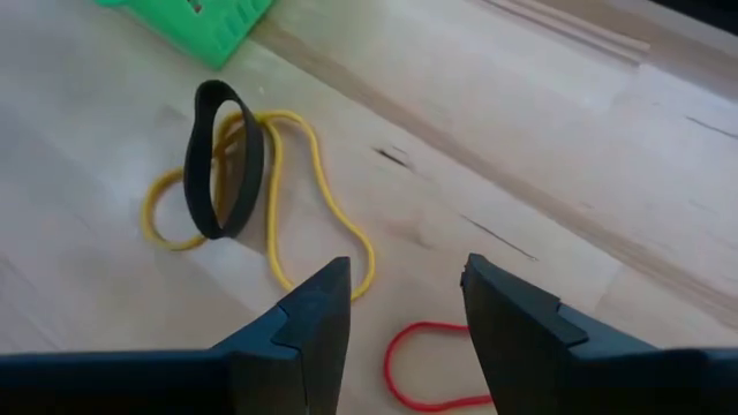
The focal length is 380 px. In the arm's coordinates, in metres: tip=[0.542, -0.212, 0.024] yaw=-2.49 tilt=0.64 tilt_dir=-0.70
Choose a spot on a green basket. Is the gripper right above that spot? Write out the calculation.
Green basket: at (205, 24)
Where the gripper would land: (417, 277)
Error right in the picture ≈ -0.073 m
Error up in the picture ≈ 0.090 m
Picture right, in the arm's axes = (cos(yaw), sin(yaw)) = (cos(-2.49), sin(-2.49)) = (-0.795, -0.606)
Picture up, in the arm's axes = (-sin(yaw), cos(yaw)) = (0.606, -0.795)
Move = error right * picture right + error up * picture up = -0.073 * (-0.795, -0.606) + 0.090 * (0.606, -0.795) = (0.113, -0.027) m
New position = tip + move = (0.542, -0.212) + (0.113, -0.027) = (0.655, -0.239) m
Distance to move = sqrt(0.113^2 + (-0.027)^2) = 0.116 m
Lined up (within 0.02 m)? 0.116 >= 0.02, so no
